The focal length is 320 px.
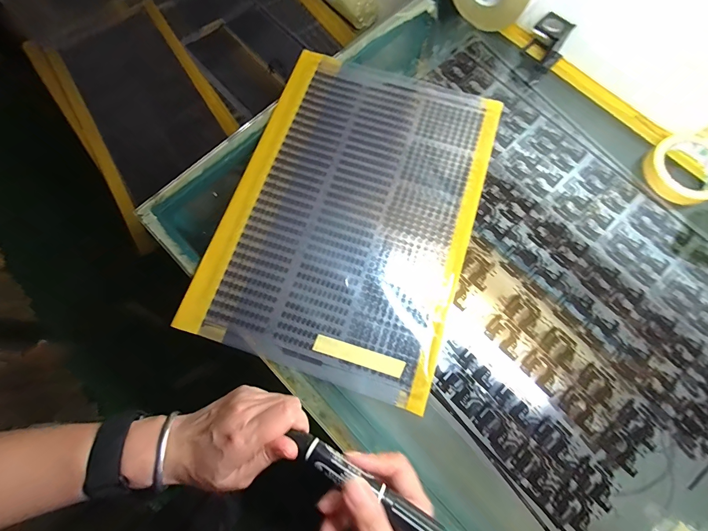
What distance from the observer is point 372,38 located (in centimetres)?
53.0

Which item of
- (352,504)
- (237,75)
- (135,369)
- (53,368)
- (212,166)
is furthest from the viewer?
(135,369)

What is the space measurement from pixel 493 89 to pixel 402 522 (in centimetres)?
56.4

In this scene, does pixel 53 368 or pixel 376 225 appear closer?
pixel 376 225

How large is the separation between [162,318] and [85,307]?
0.244 m

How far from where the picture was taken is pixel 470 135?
1.564 ft

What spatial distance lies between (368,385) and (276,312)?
146mm

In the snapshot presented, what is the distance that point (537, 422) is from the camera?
0.379m

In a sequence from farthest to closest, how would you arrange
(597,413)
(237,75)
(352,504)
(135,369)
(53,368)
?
(135,369), (53,368), (237,75), (597,413), (352,504)

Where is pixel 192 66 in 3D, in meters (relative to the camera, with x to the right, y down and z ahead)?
(-0.366, -0.453, 0.729)

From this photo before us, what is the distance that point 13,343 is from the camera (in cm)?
95.7

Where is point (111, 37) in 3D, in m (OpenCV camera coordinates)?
(-0.640, -0.601, 0.846)

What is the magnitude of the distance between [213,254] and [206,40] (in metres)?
0.678

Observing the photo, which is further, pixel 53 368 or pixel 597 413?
pixel 53 368

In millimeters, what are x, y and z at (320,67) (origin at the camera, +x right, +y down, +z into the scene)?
(-53, -312, 506)

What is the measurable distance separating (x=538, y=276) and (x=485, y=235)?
0.087m

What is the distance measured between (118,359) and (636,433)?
1412 millimetres

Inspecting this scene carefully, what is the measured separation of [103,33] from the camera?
84.0 centimetres

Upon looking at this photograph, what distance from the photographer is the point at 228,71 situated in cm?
77.8

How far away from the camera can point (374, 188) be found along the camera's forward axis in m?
0.455

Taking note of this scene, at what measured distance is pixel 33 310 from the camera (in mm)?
1202

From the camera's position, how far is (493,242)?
1.424 feet
